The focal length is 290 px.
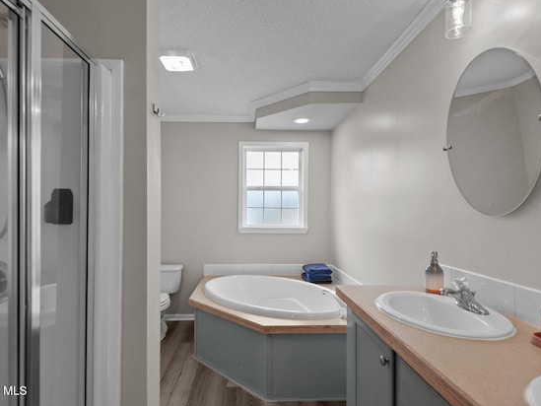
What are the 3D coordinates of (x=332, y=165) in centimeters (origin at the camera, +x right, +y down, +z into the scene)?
(76, -47, 367)

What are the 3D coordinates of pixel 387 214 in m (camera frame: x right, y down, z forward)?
(0.87, 0.08, 2.24)

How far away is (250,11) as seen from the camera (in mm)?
1689

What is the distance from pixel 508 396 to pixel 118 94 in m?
1.62

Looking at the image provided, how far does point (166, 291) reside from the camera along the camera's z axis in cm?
326

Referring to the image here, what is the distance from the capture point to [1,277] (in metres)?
0.90

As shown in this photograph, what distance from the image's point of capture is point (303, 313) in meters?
2.25

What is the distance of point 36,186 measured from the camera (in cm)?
90

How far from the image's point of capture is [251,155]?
3751 mm

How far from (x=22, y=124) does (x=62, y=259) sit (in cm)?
53

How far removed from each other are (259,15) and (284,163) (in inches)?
85.7

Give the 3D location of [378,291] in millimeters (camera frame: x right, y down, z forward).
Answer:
(544, 446, 1520)

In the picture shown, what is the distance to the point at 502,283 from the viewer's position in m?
1.27

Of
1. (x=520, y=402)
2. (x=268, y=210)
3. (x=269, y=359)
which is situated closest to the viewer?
(x=520, y=402)

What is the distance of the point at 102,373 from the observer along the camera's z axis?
1248 millimetres

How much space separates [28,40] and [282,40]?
155 centimetres

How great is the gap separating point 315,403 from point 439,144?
6.33 ft

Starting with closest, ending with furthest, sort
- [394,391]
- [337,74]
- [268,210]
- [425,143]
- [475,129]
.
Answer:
[394,391] → [475,129] → [425,143] → [337,74] → [268,210]

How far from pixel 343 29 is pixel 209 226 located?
2528mm

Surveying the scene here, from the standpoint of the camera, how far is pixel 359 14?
1750 mm

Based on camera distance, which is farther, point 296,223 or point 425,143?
point 296,223

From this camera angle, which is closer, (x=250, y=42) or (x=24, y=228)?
(x=24, y=228)

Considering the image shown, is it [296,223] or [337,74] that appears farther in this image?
[296,223]
